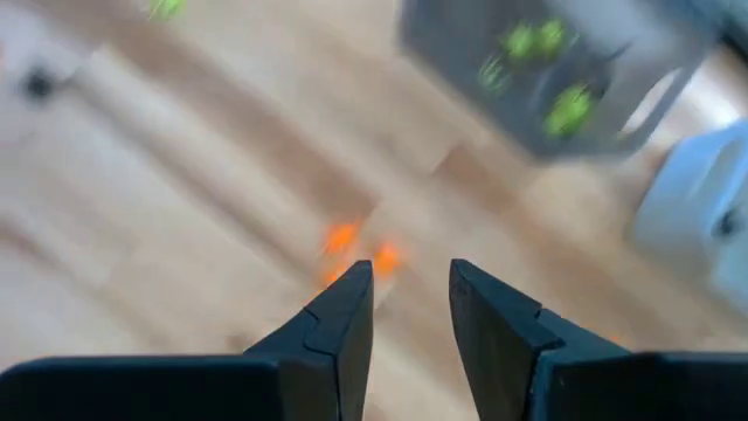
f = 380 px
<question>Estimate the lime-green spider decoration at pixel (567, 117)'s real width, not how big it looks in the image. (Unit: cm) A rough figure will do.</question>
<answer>about 3 centimetres</answer>
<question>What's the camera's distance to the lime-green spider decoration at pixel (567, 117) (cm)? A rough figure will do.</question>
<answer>about 32 centimetres</answer>
